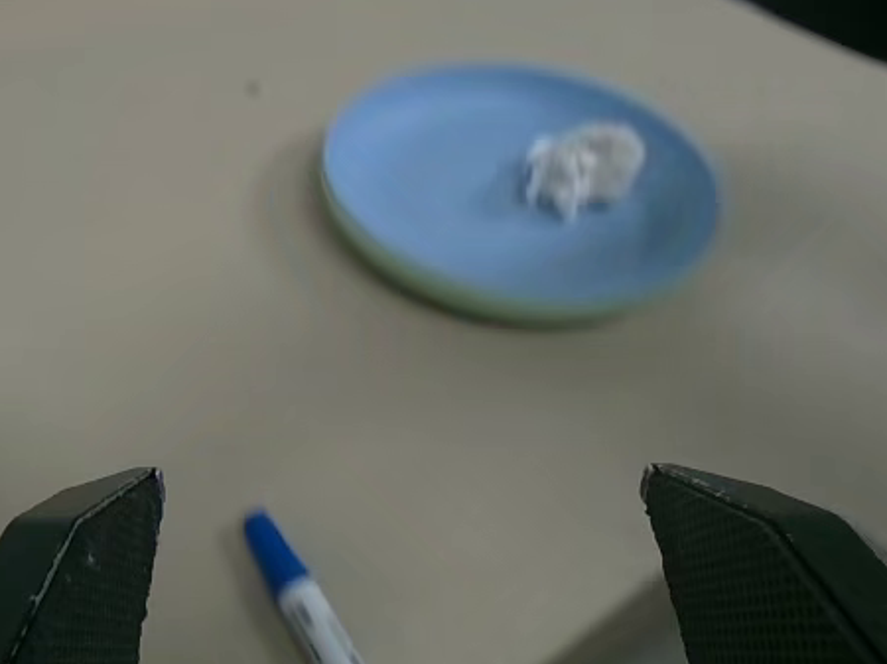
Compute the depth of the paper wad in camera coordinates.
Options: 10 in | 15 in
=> 15 in
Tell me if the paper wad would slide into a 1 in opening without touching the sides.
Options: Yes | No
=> No
